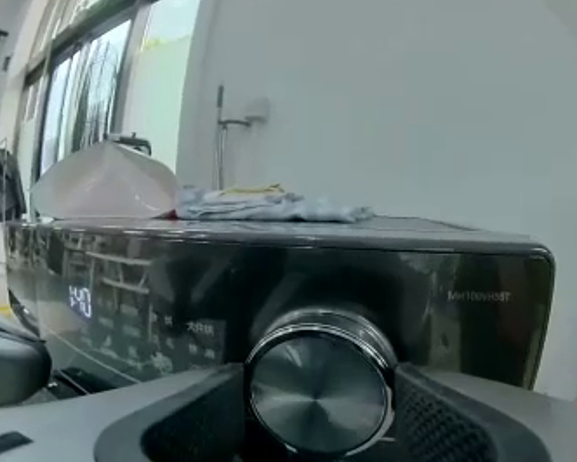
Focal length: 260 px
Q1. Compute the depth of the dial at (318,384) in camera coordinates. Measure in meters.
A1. ~0.096 m.

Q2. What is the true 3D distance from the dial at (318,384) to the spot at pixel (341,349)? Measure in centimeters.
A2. ~1.8 cm.

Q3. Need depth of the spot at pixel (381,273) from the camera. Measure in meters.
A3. ~0.103 m.

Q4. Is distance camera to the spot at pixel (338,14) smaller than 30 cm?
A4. No.

